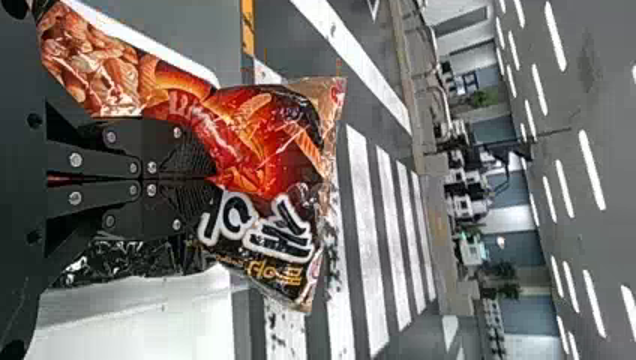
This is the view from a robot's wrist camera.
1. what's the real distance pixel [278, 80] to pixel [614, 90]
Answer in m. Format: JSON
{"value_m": 4.16}
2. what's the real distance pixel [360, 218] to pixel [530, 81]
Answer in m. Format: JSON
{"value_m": 7.85}
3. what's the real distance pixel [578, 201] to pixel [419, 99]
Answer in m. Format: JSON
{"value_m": 3.75}
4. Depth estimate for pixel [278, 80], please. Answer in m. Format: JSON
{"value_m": 2.35}
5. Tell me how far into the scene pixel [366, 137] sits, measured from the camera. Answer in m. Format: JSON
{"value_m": 3.93}
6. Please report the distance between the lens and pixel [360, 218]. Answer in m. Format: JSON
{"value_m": 3.30}
